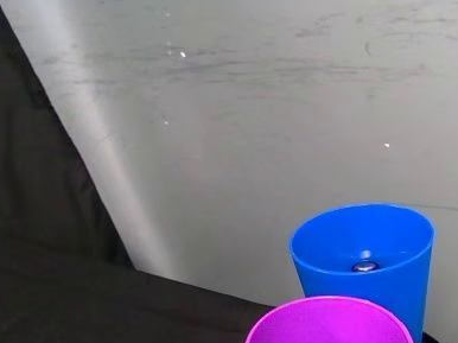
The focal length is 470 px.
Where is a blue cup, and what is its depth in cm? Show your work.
Pixel: (377, 265)
Edges: (294, 263), (428, 279)
Size in the image = √((428 - 294)² + (279 - 263)²) = 135 px
Physical size ≈ 6.0 cm
Distance from the camera = focal length × physical size / size in the image = 470 × 6.0 / 135 = 20.9 cm
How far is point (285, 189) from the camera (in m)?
0.77
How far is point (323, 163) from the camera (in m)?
0.70
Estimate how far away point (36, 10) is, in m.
0.81
